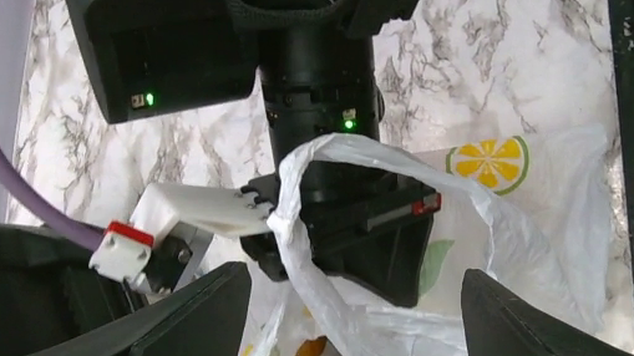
the plastic bag at x=532, y=225 forward separation from the fingertips along the gripper's pointing direction	3 inches
the plastic bag at x=532, y=225 L/R of the jaws	right
